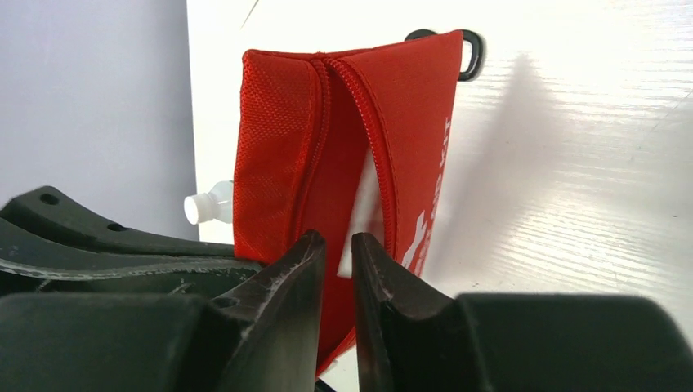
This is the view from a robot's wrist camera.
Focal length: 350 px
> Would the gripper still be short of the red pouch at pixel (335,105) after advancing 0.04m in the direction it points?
no
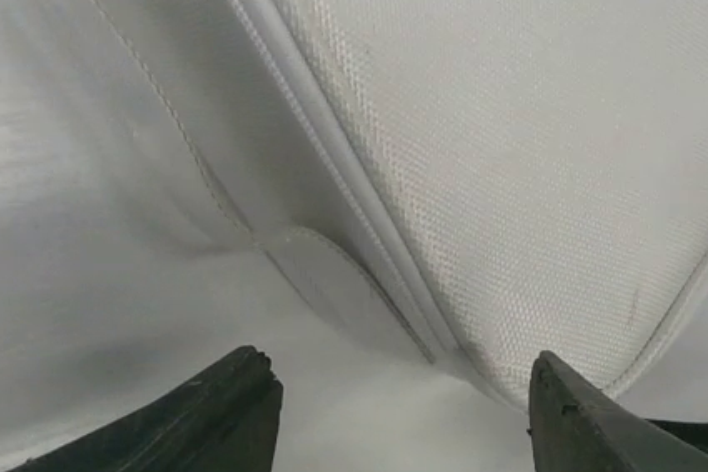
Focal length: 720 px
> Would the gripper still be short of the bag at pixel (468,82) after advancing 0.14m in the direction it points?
no
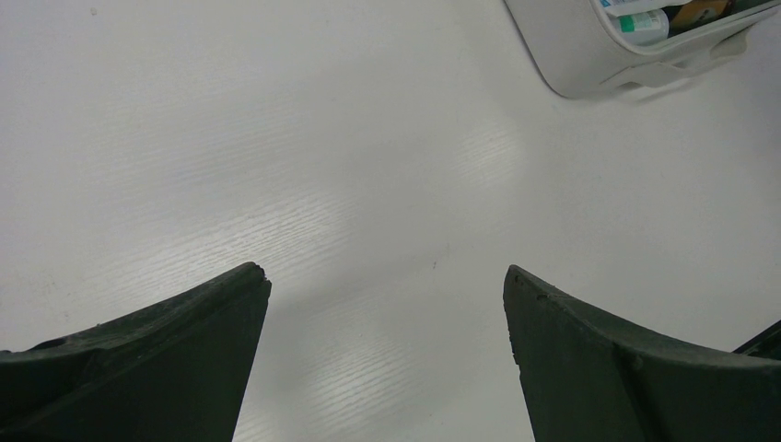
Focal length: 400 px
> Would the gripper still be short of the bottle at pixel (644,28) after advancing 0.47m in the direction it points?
no
